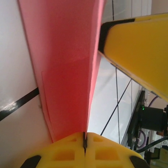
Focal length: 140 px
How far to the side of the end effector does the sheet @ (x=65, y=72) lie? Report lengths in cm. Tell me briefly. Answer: From here, 1.1 centimeters to the left.
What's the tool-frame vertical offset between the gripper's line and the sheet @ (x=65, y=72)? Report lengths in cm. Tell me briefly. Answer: Should be 4.4 centimeters up.
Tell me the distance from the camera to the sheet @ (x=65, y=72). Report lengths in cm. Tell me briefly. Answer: About 8.2 centimeters.
